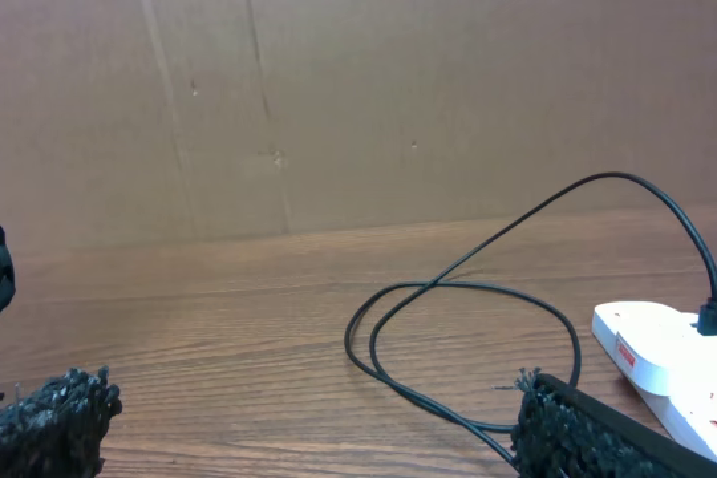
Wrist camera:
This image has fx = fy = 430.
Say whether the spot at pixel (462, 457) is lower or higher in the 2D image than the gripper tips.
Lower.
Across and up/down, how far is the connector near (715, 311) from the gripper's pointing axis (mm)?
243 mm right and 79 mm down.
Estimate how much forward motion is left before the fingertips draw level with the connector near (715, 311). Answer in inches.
5.9 in.
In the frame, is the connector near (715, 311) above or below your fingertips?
Above.
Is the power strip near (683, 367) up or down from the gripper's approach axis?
Down.
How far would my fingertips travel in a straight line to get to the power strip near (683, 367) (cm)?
27.7 cm.
